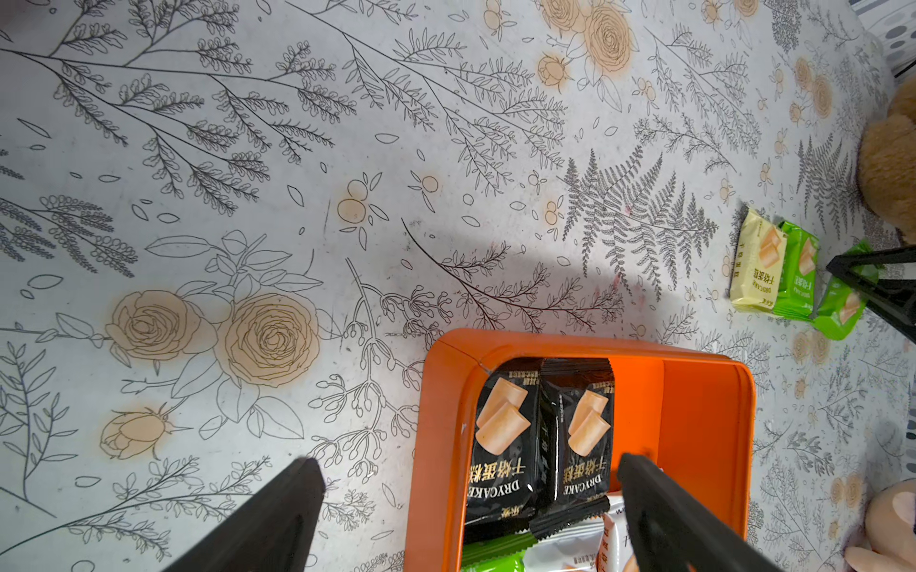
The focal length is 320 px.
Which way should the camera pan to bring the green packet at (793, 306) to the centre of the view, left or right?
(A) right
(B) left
(A) right
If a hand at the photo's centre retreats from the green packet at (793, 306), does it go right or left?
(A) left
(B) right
(A) left
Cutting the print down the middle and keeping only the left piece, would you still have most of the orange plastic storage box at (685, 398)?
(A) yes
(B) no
(B) no
